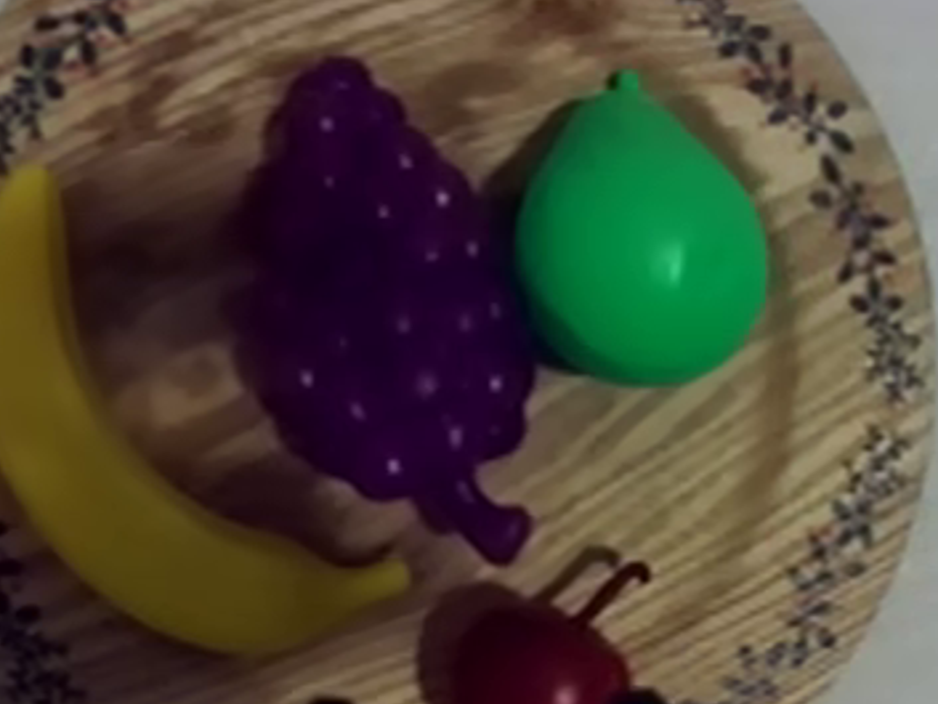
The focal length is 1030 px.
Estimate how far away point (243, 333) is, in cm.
28.9
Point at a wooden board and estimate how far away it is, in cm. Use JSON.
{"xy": [782, 535], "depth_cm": 31.1}
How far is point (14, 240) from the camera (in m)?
0.244
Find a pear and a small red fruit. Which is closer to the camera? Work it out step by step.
Pear: pixel (639, 240), depth ≈ 24.5 cm
Small red fruit: pixel (532, 686), depth ≈ 27.1 cm
Compare the depths: 24.5 < 27.1
Closer: pear
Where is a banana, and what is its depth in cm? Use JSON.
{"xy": [102, 468], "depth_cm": 25.1}
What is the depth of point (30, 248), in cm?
24.5
